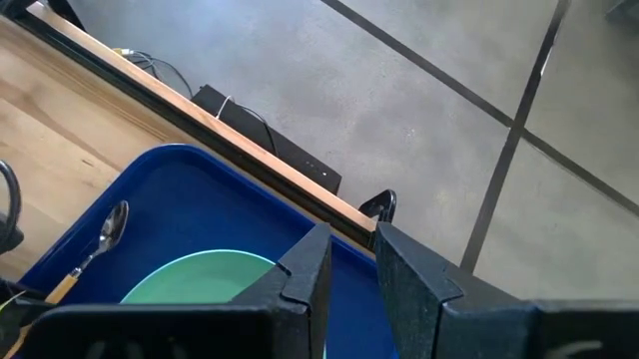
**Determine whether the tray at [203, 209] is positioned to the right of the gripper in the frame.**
no

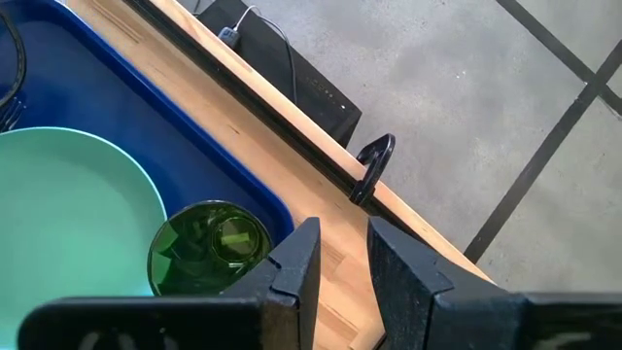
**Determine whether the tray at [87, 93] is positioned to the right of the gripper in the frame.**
no

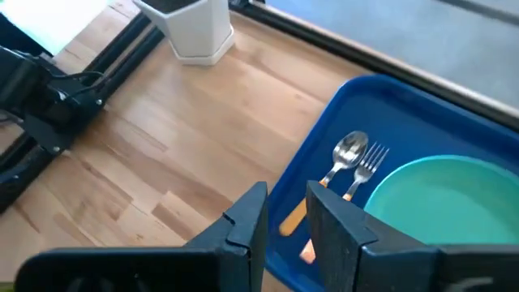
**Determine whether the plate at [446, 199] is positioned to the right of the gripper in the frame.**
yes

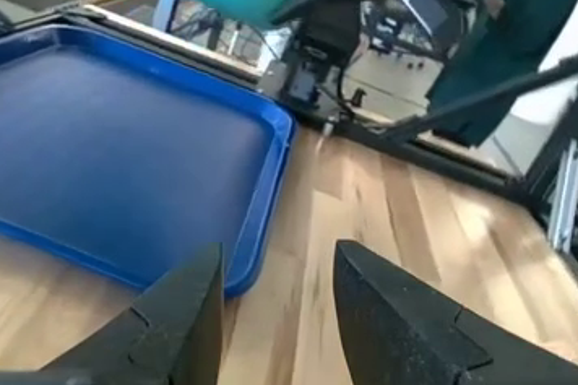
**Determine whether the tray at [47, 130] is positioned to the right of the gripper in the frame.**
no

